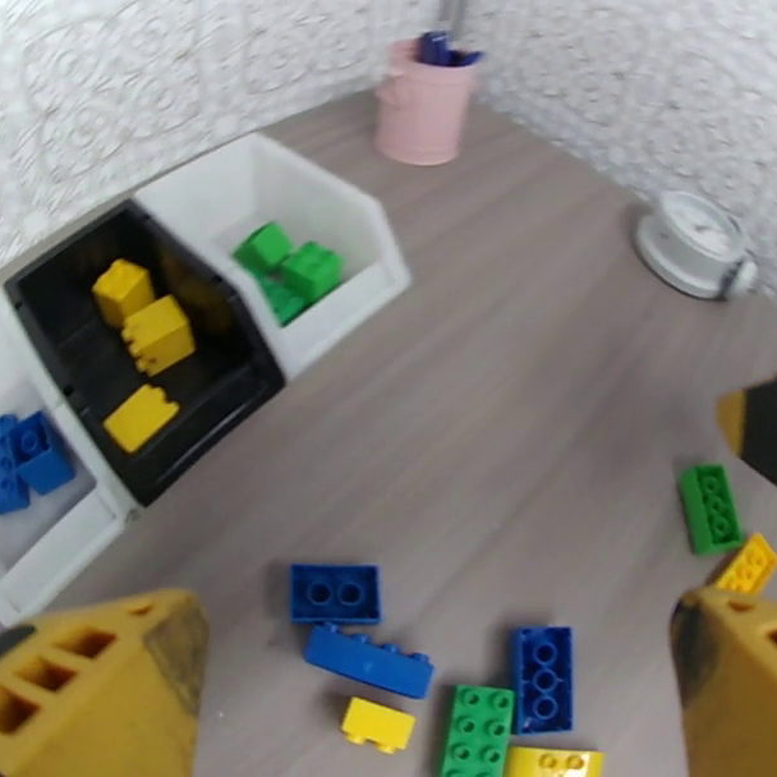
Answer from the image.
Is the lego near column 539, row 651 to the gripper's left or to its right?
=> Right, as far as I can tell.
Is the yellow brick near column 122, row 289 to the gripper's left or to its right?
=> Left, as far as I can tell.
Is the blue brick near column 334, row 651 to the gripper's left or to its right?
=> Left, as far as I can tell.
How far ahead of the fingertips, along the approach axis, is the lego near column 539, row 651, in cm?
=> 10.4 cm or so.
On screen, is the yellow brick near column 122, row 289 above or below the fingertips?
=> In the photo, the yellow brick near column 122, row 289 is above the fingertips.
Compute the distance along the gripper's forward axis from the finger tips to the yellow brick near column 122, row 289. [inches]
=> Approx. 10.1 in.
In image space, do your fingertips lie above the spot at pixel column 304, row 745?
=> Yes.
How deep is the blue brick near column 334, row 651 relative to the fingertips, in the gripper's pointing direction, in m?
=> Looks like 0.086 m.
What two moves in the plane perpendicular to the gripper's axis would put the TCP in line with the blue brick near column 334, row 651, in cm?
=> It's 4.9 cm left and 14.5 cm down in the gripper's frame.
